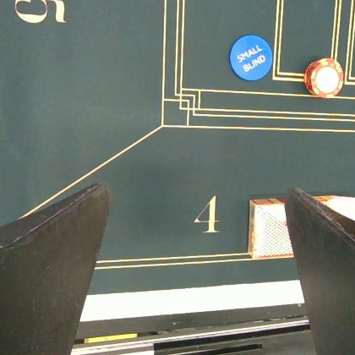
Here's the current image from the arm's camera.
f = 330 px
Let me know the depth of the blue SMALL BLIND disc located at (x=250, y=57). 361 mm.
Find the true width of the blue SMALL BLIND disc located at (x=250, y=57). 49 mm.
